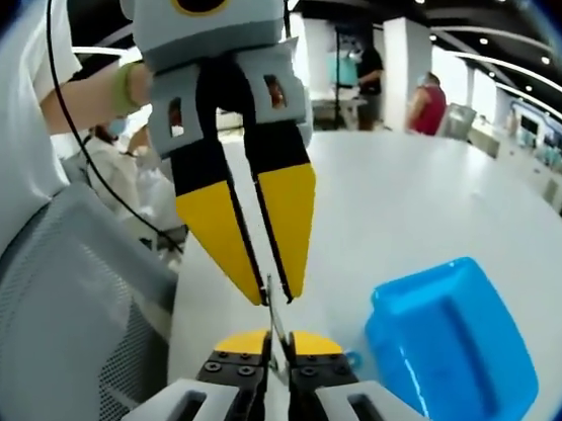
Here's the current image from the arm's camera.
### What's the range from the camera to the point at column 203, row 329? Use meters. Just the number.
0.166

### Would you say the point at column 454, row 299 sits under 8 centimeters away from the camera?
No.

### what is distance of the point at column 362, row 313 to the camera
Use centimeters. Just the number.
17.2

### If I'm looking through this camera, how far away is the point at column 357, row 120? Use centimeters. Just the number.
223.8

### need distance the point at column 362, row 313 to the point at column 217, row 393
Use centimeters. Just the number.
16.4

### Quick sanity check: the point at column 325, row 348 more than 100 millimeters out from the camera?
No.

